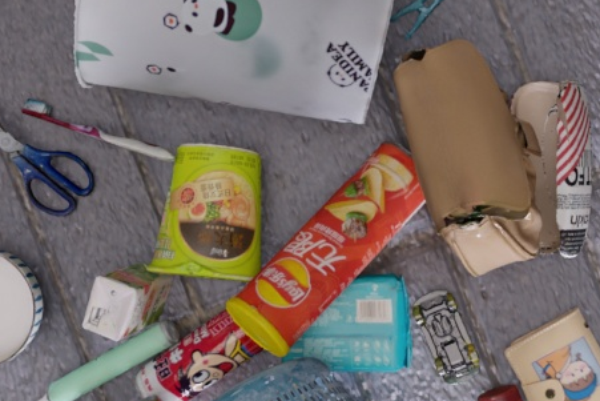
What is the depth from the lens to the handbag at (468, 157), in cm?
107.5
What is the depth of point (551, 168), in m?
1.092
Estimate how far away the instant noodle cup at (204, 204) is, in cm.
114.6
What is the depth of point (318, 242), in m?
1.076
